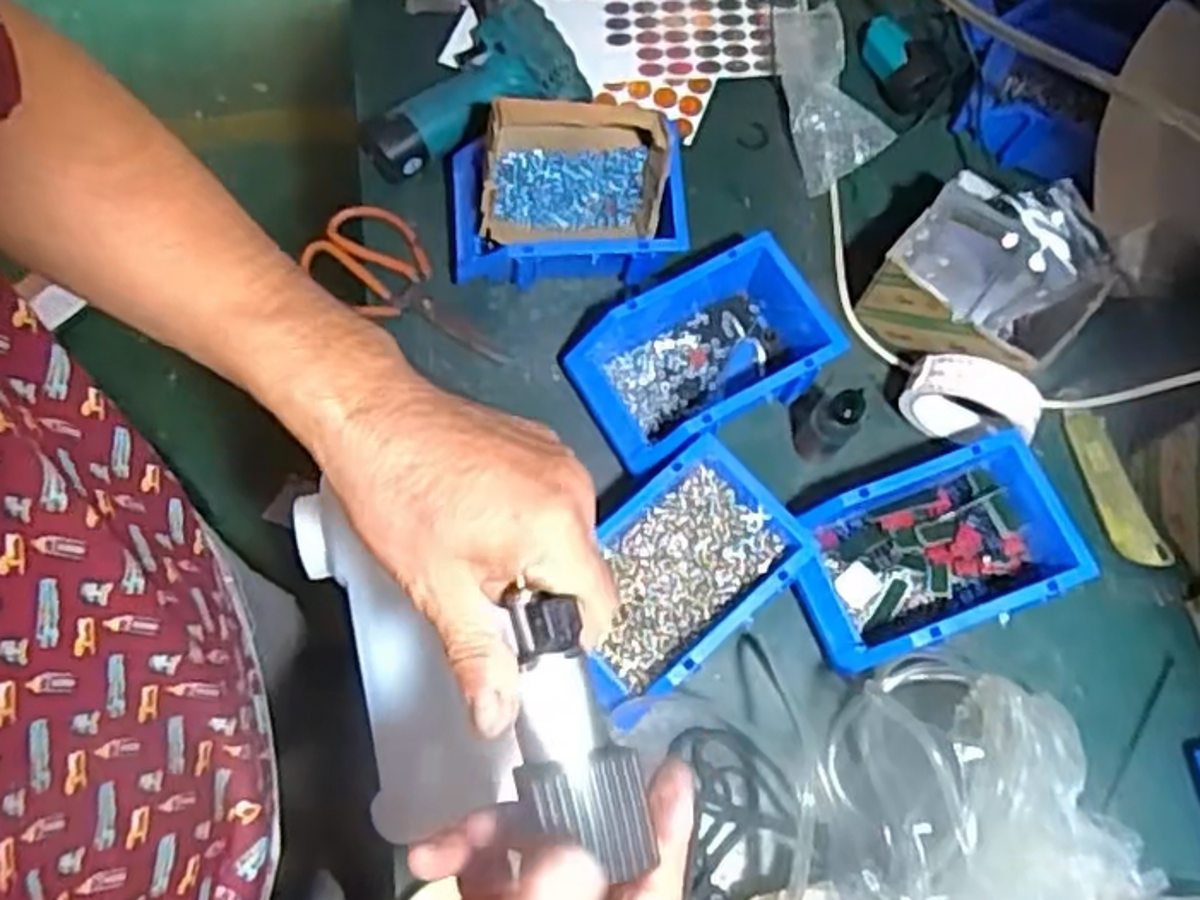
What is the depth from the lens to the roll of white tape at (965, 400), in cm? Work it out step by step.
Edges: (898, 398), (1044, 403)
True size across the view ≈ 11.1 cm
Size in the image = sqrt((1044 - 898)^2 + (403 - 398)^2) = 146 px
Focal length ≈ 1000 px
Depth = focal length * true size / size in the image = 1000 * 11.1 / 146 = 76.0 cm
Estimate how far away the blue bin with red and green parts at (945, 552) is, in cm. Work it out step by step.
Edges: (800, 602), (1060, 498)
True size across the view ≈ 20.2 cm
Size in the image = sqrt((1060 - 800)^2 + (602 - 498)^2) = 280 px
Depth = focal length * true size / size in the image = 1000 * 20.2 / 280 = 72.1 cm
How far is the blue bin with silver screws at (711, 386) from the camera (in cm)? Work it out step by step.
Edges: (586, 408), (814, 291)
True size across the view ≈ 19.9 cm
Size in the image = sqrt((814 - 586)^2 + (408 - 291)^2) = 256 px
Depth = focal length * true size / size in the image = 1000 * 19.9 / 256 = 77.7 cm
